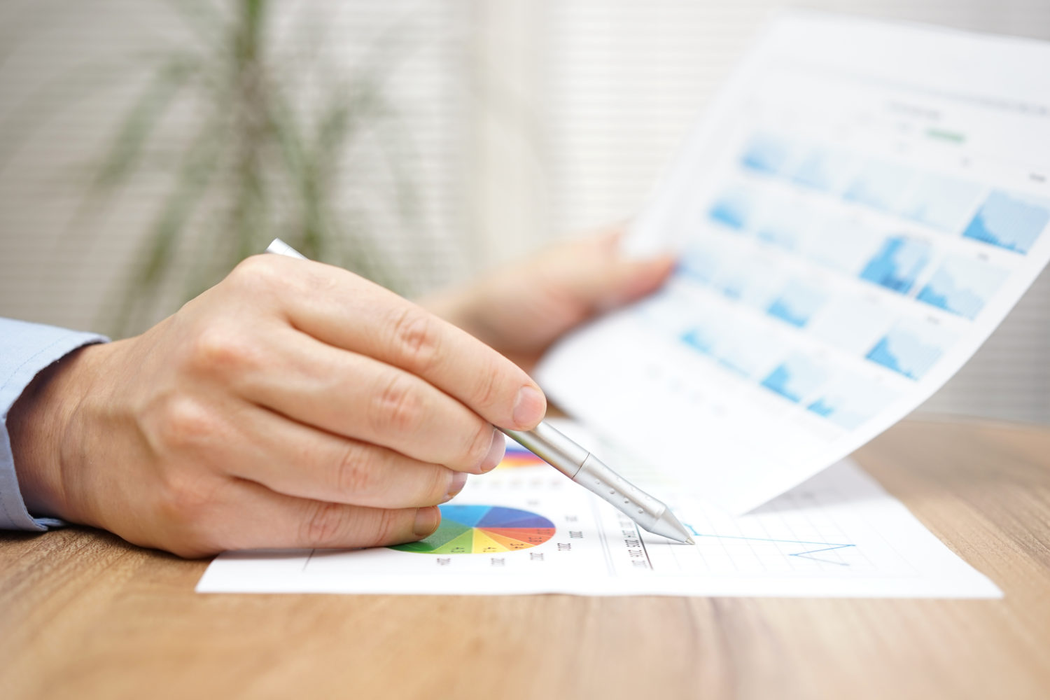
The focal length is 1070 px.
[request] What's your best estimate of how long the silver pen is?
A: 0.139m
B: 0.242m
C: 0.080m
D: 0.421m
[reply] A
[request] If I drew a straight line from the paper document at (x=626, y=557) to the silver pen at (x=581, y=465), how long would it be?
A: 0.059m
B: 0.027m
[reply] B
